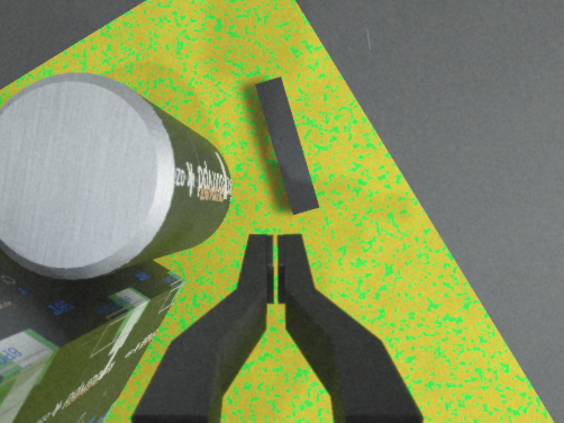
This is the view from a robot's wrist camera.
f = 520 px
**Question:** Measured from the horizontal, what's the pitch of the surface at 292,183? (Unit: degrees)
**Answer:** Approximately 0°

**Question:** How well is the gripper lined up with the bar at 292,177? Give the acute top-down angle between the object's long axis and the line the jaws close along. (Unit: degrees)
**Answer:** Approximately 74°

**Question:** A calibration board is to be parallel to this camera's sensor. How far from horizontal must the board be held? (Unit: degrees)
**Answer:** Approximately 4°

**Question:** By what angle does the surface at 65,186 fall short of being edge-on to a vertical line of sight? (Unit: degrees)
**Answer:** Approximately 90°

